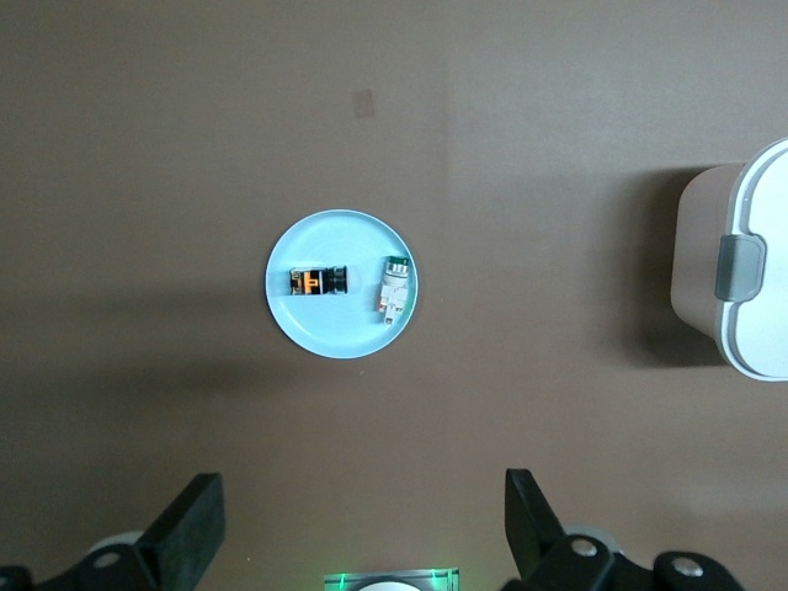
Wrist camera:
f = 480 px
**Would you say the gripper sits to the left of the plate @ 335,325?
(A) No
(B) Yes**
A

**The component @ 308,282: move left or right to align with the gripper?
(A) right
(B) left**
A

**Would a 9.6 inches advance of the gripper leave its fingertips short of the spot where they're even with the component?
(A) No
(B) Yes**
B

